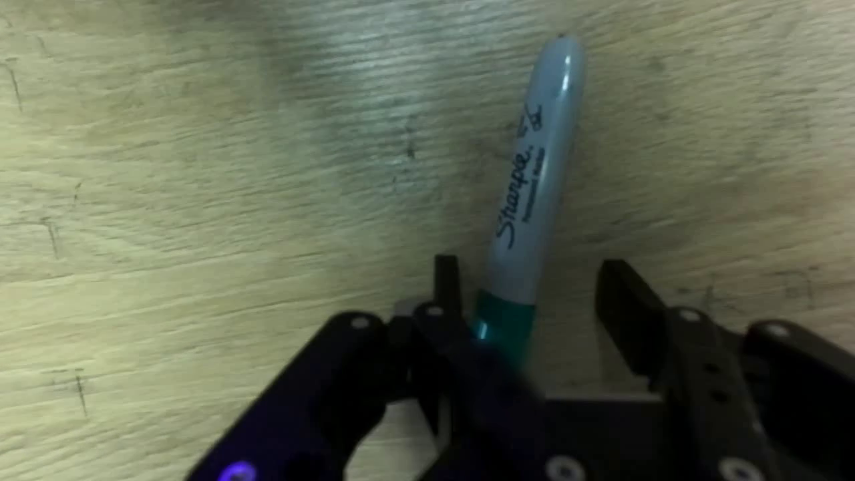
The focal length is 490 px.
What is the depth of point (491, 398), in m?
0.086
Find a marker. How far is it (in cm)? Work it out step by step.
Pixel: (553, 97)
Endpoints: (503, 192), (557, 204)
Span in pixels = sqrt((557 - 503)^2 + (204 - 192)^2) = 55 px
True span: about 1.9 cm
Depth = focal length * true span / span in pixels = 490 * 1.9 / 55 = 16.9 cm
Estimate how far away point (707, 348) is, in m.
0.104
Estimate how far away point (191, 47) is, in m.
0.181
